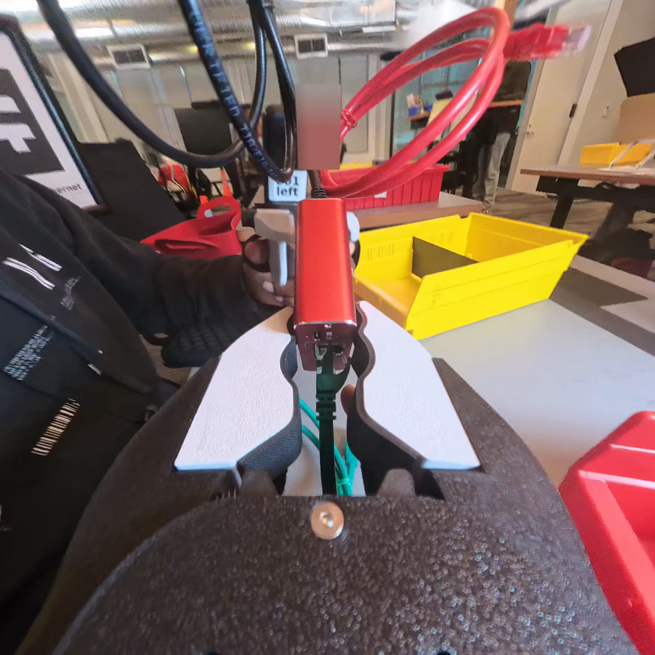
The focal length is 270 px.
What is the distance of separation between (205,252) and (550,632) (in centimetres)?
88.7

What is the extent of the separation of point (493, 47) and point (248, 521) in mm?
170

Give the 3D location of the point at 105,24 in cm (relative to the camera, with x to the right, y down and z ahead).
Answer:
(-338.7, -462.1, 419.5)

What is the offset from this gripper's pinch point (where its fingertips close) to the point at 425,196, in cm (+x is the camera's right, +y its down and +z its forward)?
(32.6, -42.6, 76.6)

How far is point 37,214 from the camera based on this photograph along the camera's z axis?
0.930 ft

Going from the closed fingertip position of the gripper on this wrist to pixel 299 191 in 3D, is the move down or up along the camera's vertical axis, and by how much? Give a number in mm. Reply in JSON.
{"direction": "up", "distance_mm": 134}

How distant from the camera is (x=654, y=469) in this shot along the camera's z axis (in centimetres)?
15.7

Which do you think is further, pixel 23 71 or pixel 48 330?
pixel 23 71

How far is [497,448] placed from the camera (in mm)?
66

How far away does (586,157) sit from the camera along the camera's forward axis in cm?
184.5

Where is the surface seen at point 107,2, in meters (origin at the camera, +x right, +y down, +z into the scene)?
(-3.003, -4.450, 3.760)

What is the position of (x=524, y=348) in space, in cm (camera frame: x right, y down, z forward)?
(25.3, 2.7, 35.3)

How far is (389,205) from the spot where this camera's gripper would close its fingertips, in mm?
886

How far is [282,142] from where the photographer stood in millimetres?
253

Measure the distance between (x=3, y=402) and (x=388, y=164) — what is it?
0.288 m

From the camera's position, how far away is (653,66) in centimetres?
127.6

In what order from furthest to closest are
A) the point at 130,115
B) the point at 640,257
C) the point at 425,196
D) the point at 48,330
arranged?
the point at 640,257
the point at 425,196
the point at 48,330
the point at 130,115

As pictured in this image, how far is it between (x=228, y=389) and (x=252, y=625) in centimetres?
5.3

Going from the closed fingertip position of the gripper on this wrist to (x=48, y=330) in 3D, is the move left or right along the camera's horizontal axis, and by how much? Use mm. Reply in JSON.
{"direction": "left", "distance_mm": 237}

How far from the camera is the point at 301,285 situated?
0.104 meters

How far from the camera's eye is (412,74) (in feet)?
0.522

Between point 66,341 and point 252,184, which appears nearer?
point 66,341

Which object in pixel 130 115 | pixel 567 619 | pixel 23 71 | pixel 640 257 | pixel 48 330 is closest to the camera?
pixel 567 619

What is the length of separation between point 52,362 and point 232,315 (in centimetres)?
18.3

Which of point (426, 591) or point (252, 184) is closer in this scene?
point (426, 591)

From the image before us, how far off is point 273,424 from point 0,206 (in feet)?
1.183

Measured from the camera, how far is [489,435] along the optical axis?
0.225 feet
